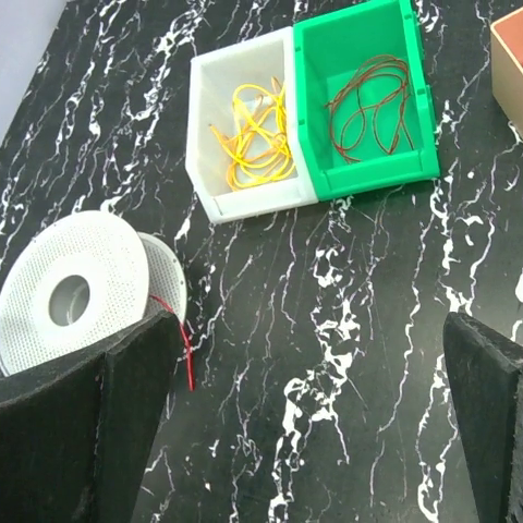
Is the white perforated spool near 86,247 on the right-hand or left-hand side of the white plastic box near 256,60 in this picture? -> left
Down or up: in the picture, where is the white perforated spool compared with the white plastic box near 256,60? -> down
